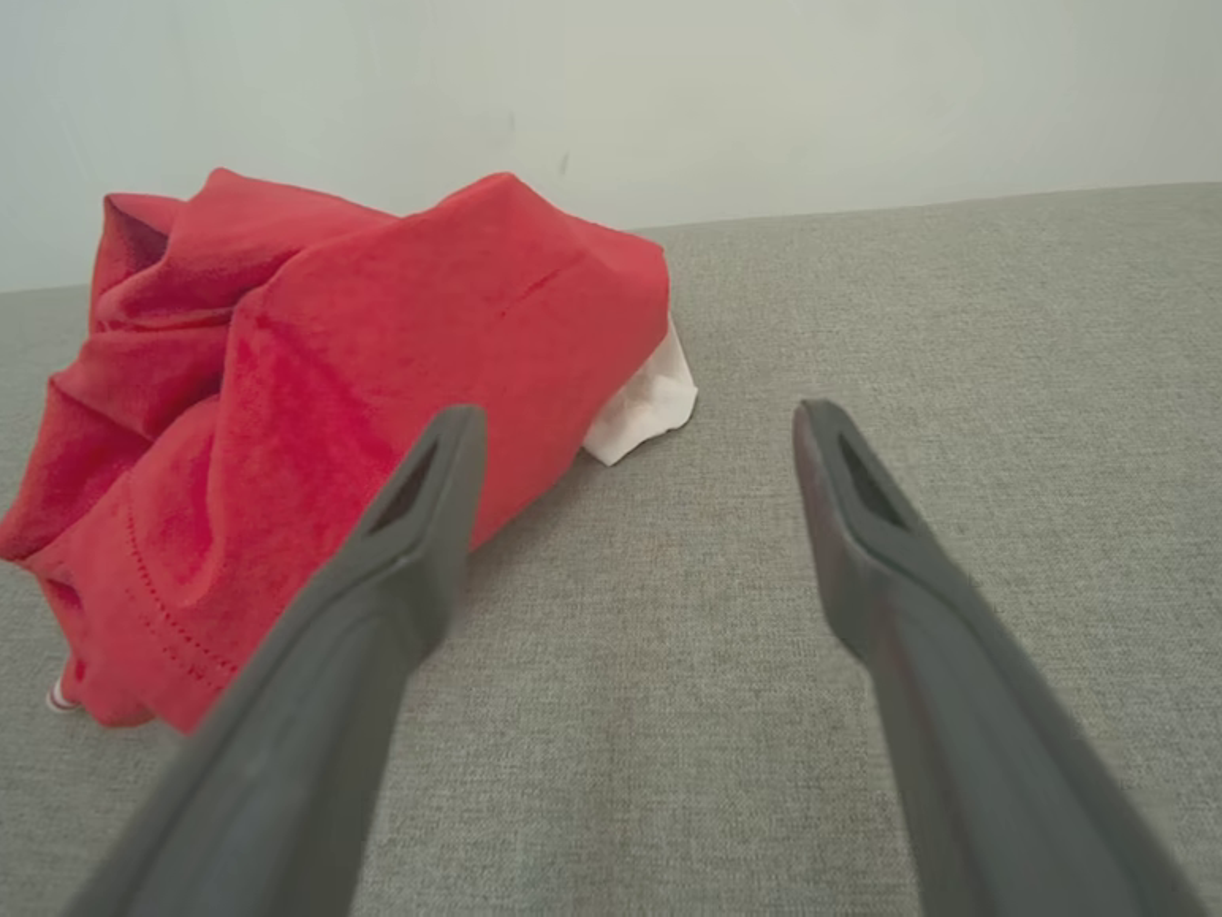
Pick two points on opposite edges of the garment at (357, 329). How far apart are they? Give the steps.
Real size ≈ 17.5 cm
Edge pixels: (2, 556), (551, 206)
Size in the image = √((551 − 2)² + (556 − 206)²) = 651 px
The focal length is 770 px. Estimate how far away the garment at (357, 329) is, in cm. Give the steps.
Depth = focal length × real size ÷ size in the image = 770 × 17.5 ÷ 651 = 20.7 cm
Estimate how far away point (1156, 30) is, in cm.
51.2
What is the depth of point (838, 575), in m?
0.088
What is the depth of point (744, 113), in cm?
56.6
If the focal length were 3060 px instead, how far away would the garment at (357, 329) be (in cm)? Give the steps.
Depth = focal length × real size ÷ size in the image = 3060 × 17.5 ÷ 651 = 82.3 cm
